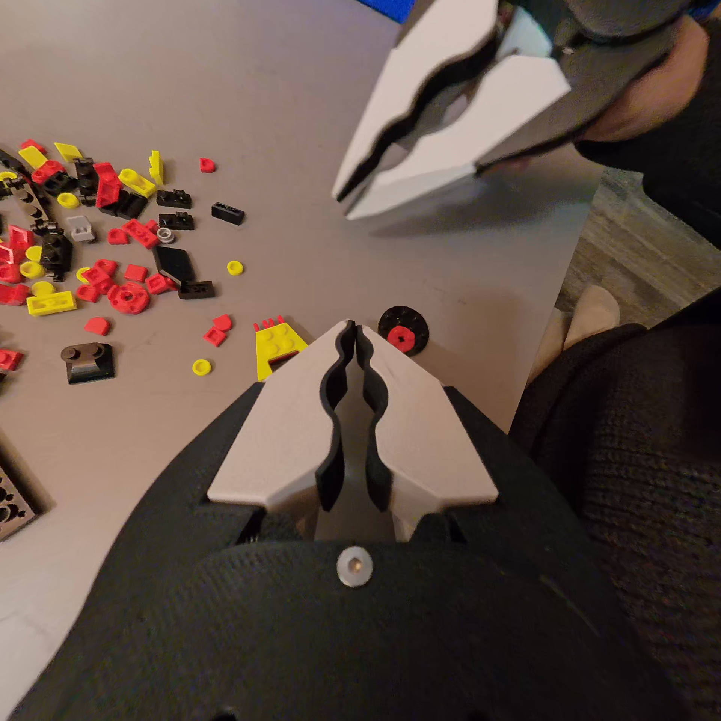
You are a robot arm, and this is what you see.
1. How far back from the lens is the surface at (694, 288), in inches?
around 58 inches
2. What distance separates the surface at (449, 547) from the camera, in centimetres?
around 5 centimetres
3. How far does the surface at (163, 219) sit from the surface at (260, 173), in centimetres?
around 7 centimetres
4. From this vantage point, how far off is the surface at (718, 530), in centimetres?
around 11 centimetres
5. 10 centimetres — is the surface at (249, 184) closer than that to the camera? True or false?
false
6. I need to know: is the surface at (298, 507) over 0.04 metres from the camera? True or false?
true
